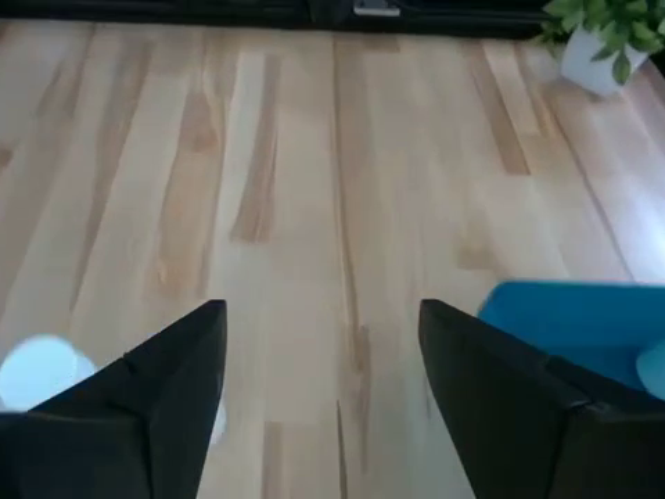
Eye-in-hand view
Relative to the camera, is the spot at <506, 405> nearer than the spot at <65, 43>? yes
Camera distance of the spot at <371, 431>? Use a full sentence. From the lens, the spot at <371, 431> is about 27.5 cm away.
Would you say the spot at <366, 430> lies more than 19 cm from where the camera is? yes
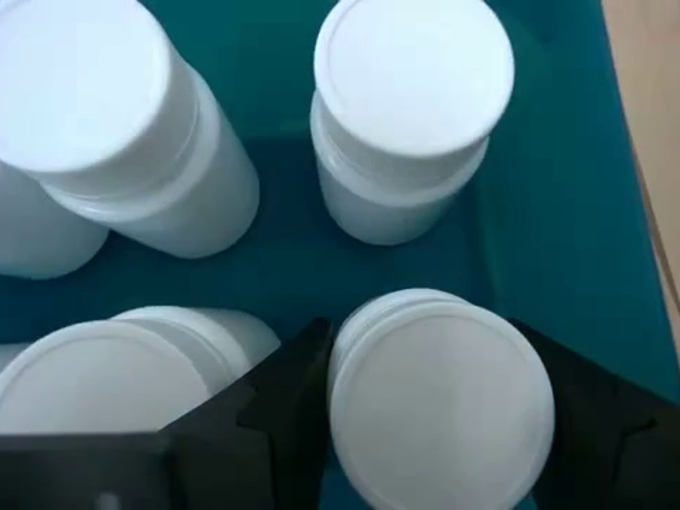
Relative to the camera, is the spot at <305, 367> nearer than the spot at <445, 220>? yes
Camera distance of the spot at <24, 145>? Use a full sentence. From the lens, the spot at <24, 145> is about 8.4 cm away.
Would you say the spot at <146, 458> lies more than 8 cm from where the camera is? no
